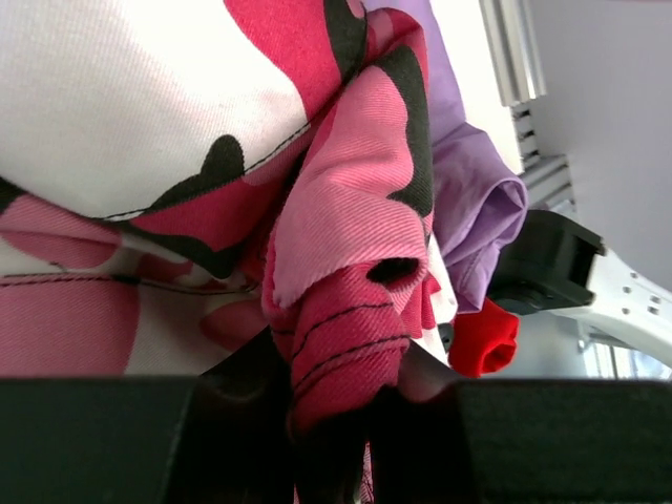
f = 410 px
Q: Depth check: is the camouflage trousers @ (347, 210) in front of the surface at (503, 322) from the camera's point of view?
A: yes
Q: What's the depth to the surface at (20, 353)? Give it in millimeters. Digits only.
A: 94
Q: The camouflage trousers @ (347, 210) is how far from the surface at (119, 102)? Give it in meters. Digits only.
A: 0.048
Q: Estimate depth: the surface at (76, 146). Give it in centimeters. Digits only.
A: 8.1
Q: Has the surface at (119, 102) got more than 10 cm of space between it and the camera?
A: no
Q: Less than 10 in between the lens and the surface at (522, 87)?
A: no
